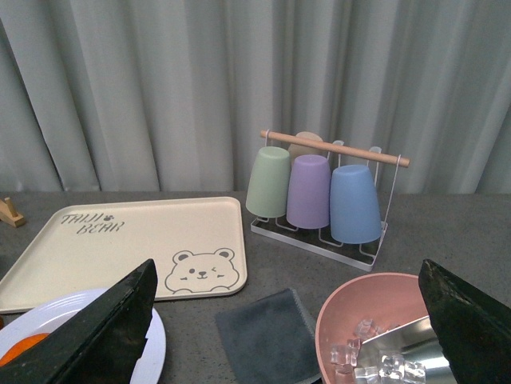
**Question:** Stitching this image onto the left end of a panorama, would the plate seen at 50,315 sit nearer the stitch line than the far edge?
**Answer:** no

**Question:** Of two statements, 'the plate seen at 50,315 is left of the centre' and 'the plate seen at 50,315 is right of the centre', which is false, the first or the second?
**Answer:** the second

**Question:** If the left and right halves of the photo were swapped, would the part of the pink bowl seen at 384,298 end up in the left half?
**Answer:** yes

